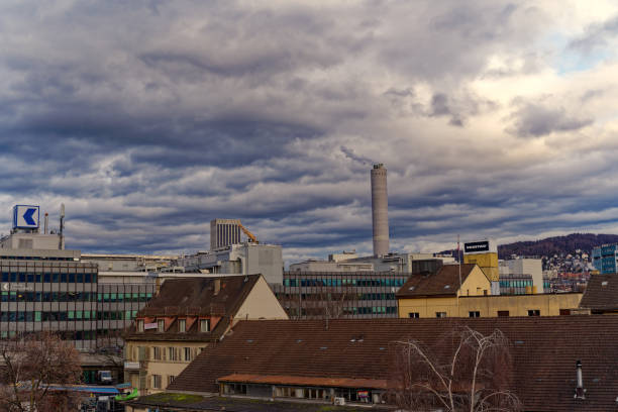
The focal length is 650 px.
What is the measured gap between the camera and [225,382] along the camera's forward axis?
6444cm

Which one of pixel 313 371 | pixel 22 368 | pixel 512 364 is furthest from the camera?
pixel 22 368

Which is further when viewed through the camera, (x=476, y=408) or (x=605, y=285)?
(x=605, y=285)

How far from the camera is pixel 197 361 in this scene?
73.4m

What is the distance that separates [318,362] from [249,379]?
22.4ft

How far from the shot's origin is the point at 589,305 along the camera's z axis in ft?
253

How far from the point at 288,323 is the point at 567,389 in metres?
32.9

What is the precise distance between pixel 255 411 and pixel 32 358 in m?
32.8

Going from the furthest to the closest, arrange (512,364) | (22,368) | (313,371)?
(22,368) > (313,371) > (512,364)

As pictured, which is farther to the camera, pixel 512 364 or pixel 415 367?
pixel 512 364

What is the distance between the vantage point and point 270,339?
70.7 metres

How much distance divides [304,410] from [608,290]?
42534mm

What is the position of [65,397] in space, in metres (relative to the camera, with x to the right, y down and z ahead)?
(-29.49, 23.14, 78.38)

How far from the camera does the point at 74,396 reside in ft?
255

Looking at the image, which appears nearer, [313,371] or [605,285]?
[313,371]

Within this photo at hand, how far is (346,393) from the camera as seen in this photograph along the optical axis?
187 feet

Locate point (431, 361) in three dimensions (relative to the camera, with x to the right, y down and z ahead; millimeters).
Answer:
(7963, 10060, 42062)

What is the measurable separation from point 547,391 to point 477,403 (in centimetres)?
865

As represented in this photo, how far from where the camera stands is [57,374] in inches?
2995

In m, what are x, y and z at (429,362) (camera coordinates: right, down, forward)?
(7.10, 9.19, 38.16)

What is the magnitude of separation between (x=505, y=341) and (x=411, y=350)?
7.00 meters

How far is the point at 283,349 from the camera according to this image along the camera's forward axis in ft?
221

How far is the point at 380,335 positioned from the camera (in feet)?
208
